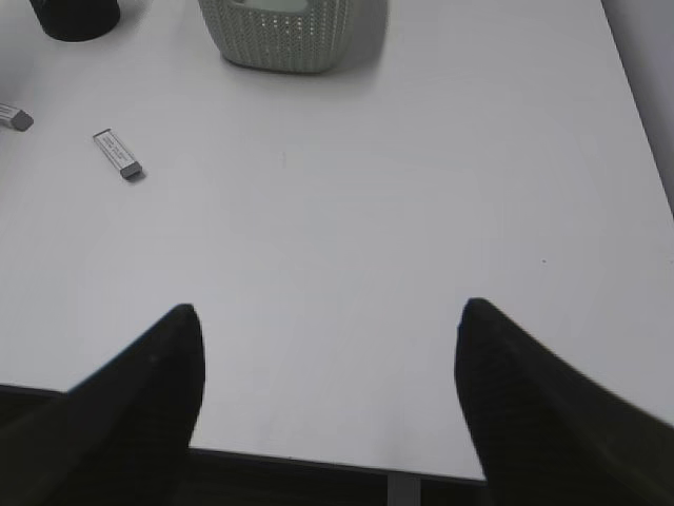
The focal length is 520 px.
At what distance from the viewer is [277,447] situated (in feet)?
1.020

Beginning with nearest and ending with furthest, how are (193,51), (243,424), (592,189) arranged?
1. (243,424)
2. (592,189)
3. (193,51)

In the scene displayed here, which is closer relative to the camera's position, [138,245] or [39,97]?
[138,245]

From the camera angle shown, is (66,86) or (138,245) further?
(66,86)

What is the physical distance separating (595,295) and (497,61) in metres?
0.259

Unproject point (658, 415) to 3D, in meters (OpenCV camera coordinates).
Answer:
(0.203, 0.116, 0.331)

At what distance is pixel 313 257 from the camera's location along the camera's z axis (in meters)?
0.385

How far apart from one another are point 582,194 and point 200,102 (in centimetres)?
34.0

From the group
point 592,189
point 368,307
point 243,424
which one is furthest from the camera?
point 592,189

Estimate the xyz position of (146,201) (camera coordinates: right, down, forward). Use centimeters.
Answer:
(-15.0, -2.5, 40.6)

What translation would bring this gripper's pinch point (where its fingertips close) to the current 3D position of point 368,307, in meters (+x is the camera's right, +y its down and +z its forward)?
(0.022, 0.026, 0.243)

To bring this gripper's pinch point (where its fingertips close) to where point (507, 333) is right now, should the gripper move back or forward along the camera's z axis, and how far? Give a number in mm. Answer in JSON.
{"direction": "back", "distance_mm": 20}

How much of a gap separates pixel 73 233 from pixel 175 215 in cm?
7.4

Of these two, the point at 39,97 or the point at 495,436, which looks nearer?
the point at 495,436

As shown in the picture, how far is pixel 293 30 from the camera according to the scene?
17.59 inches

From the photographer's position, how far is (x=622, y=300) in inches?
14.80

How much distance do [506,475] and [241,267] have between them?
0.300 m

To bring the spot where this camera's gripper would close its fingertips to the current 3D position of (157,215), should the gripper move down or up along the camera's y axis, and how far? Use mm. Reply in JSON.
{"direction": "up", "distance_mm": 40}

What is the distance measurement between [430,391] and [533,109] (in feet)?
0.953

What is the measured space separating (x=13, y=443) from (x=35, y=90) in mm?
487

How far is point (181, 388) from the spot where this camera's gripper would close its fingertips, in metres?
0.035

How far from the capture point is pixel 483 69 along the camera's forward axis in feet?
1.676

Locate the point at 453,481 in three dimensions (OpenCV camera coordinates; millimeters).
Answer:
(68, 146, 309)

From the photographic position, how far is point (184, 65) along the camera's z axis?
0.495 meters

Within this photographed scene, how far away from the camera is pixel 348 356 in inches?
13.52

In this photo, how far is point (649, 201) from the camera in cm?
42.8

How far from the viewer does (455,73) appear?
0.506 m
